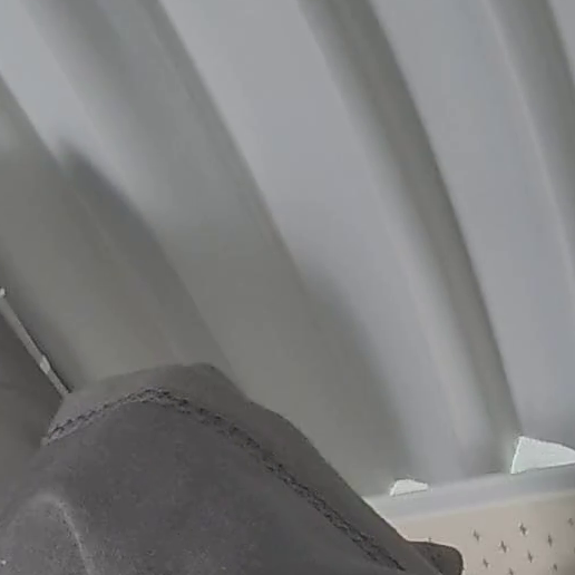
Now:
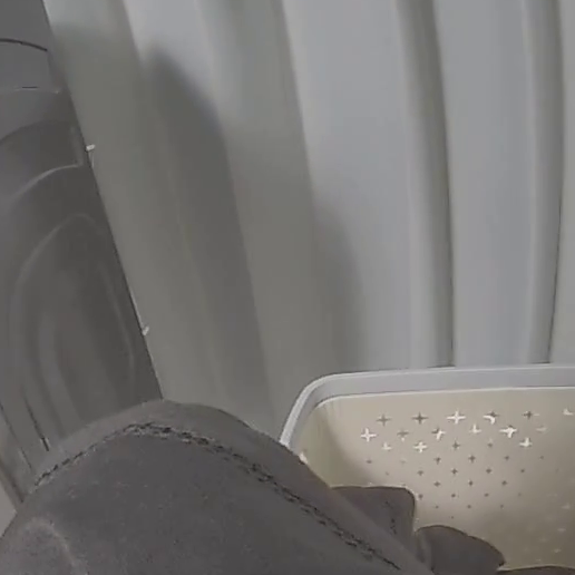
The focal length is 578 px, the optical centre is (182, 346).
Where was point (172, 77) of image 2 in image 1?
[91, 175]
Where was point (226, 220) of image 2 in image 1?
[192, 316]
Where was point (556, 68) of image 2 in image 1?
[543, 24]
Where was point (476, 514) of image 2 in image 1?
out of view
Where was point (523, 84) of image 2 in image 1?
[502, 60]
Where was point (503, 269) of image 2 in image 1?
[541, 289]
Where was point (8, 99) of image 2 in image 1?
out of view
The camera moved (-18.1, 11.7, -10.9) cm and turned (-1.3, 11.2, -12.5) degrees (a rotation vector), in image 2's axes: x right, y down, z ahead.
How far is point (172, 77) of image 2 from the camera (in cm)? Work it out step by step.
Same point in image 1: (91, 175)
Lens distortion: too large to triangulate
Depth by eye ≈ 75.8 cm
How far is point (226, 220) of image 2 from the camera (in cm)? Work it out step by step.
Same point in image 1: (192, 316)
Lens distortion: small
With the camera's turn undone = (192, 316) rotated by (1.3, -11.2, 12.5) degrees = (87, 293)
Disparity in x = 87 - 226 = -139 px
Pixels from centre = 87 - 182 = -95 px
Depth = (focal length × move right - pixels from centre × move ahead) / disparity = (578 × (-18.1) - (-95) × (-10.9)) / (-139) = (-10461.8 - 1035.5) / (-139) = -11497.3 / (-139) = 82.7 cm
